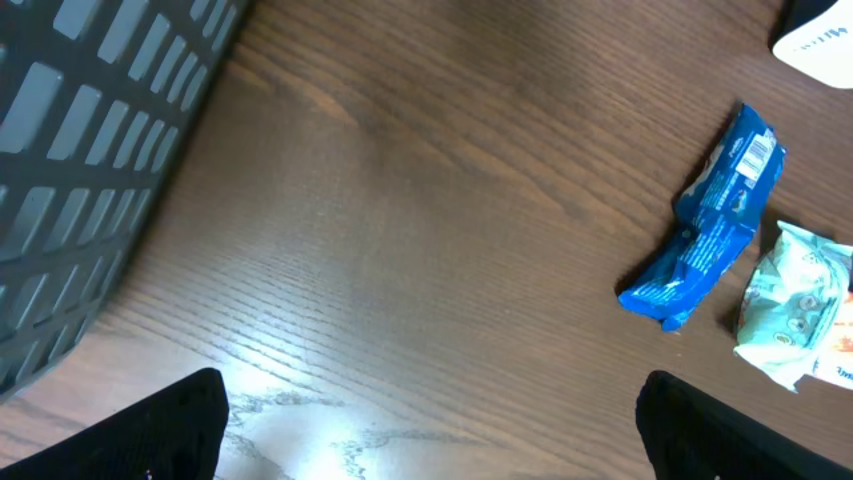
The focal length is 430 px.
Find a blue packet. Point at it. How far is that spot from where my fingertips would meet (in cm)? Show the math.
Where the fingertips would meet: pixel (424, 394), depth ≈ 9.5 cm
Blue packet: pixel (721, 204), depth ≈ 29.8 cm
Forward = object depth - fingertip depth = 29.8 - 9.5 = 20.3 cm
Right of the fingertips ≈ 20.5 cm
Down from the fingertips ≈ -5.9 cm
Total distance = √(forward² + right² + down²) = √(20.3² + 20.5² + (-5.9)²) = 29.4 cm
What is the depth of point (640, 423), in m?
0.096
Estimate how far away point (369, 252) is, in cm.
29.6
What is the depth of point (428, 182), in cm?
30.0
